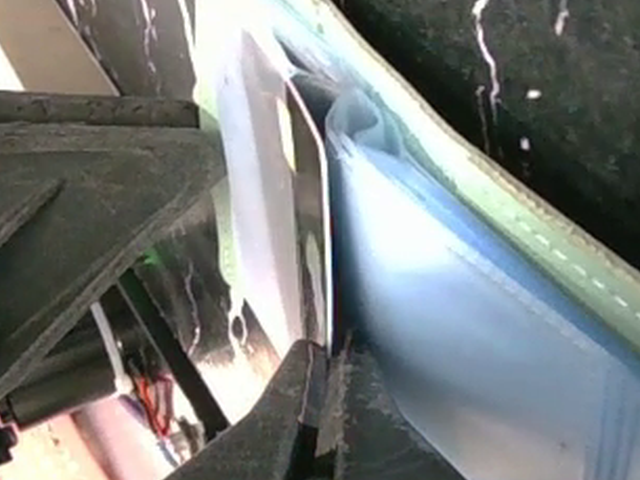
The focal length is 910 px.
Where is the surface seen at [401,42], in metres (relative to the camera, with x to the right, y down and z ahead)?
(0.013, -0.030, 0.139)

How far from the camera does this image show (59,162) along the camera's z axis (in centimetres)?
19.6

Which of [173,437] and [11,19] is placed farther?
[173,437]

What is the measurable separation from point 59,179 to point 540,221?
11.8 cm

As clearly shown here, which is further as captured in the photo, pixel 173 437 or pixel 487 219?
pixel 173 437

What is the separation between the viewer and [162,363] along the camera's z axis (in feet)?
1.264

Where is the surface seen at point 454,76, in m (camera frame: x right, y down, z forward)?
(0.019, -0.023, 0.130)

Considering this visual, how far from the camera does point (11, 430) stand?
396 mm

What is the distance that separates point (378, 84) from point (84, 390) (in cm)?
30.3

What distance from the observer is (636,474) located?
109 mm

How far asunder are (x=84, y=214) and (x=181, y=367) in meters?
0.173

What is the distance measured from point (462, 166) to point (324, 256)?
44 mm

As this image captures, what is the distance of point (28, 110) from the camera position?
0.207 m

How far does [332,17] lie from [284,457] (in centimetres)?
8.0

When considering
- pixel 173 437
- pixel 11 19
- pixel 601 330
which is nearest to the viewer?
pixel 601 330

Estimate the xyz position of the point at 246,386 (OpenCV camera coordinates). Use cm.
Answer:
(-2.3, 4.8, 29.9)

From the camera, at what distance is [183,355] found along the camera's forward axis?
1.208 feet

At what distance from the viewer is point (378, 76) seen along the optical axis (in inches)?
5.45

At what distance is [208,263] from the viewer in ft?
0.921

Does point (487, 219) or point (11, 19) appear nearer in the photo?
point (487, 219)

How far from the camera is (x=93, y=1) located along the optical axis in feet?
0.960

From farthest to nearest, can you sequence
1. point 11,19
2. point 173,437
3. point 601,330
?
point 173,437 > point 11,19 > point 601,330
